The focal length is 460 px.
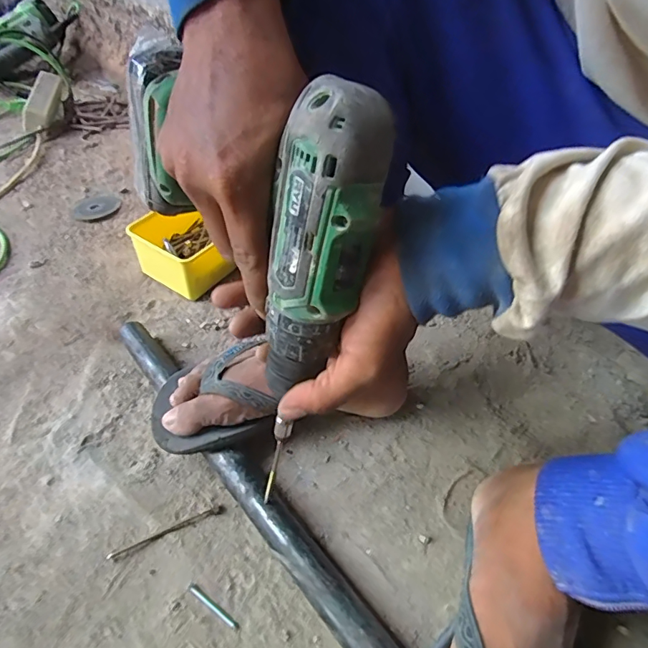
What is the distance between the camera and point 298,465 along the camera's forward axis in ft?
1.50

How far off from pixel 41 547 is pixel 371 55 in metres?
0.48

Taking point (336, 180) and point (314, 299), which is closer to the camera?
point (336, 180)

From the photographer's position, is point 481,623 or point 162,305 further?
point 162,305

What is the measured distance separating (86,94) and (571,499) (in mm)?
1206

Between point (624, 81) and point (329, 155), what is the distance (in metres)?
0.16

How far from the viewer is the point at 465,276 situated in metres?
0.23

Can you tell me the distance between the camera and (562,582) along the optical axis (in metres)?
0.29

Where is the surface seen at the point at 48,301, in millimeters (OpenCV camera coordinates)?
(-354, -30, 598)

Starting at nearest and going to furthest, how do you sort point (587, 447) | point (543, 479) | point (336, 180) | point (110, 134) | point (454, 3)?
1. point (336, 180)
2. point (454, 3)
3. point (543, 479)
4. point (587, 447)
5. point (110, 134)

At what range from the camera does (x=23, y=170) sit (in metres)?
0.83

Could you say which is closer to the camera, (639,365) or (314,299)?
(314,299)

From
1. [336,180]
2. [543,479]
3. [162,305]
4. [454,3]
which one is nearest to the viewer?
[336,180]

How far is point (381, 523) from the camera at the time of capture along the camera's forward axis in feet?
1.36

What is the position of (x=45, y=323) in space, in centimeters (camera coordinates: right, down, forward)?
(-34.1, -0.2, 57.2)

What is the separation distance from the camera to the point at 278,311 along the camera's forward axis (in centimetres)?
25.6

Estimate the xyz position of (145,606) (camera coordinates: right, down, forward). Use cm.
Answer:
(-14.1, 22.3, 38.2)

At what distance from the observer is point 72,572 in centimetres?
39.7

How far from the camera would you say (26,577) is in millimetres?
401

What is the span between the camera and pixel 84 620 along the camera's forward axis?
37.7cm

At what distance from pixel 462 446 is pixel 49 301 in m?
0.53

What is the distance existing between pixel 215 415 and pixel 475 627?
254 millimetres

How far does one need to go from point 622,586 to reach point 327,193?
0.935ft
